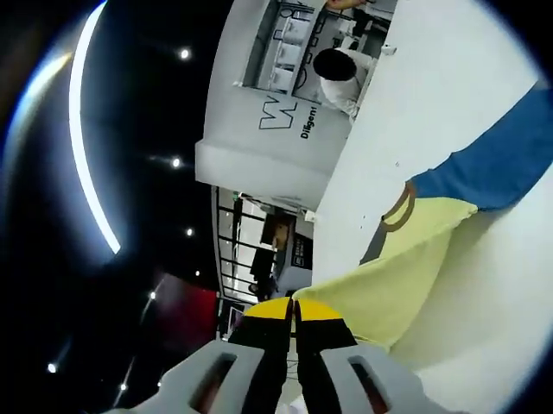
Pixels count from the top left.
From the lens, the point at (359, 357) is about 51 mm away.
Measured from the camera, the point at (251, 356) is 53 mm away.
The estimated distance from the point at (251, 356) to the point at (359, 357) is 42 mm.
